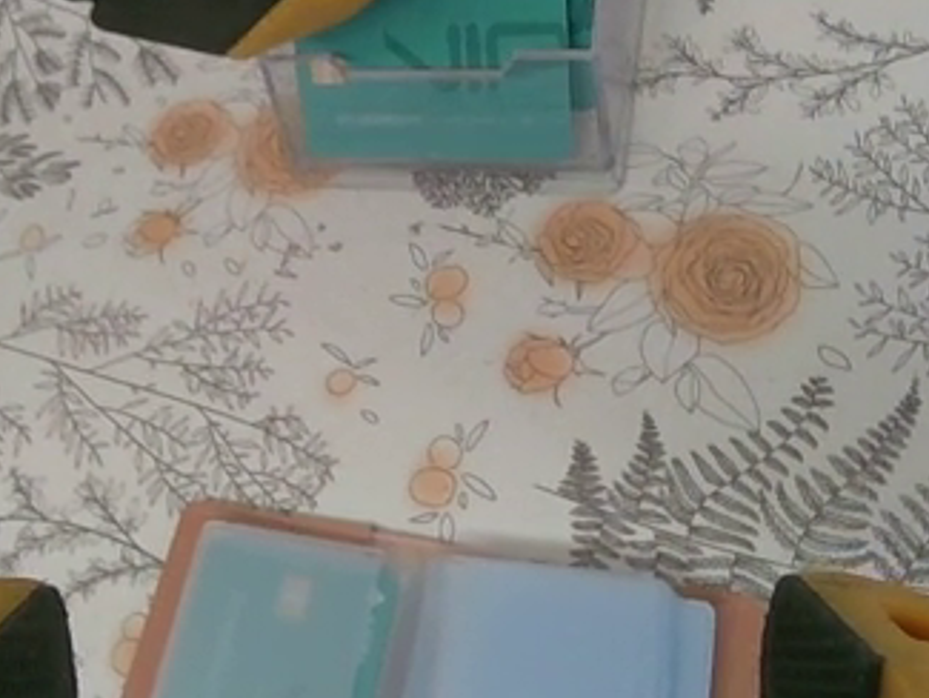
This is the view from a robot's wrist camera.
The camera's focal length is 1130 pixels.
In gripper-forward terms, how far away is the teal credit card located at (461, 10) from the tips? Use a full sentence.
The axial distance from the jaws to the teal credit card located at (461, 10) is 255 mm.
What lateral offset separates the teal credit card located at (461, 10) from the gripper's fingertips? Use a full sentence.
In the left-right direction, the teal credit card located at (461, 10) is displaced from the claw by 14 mm right.
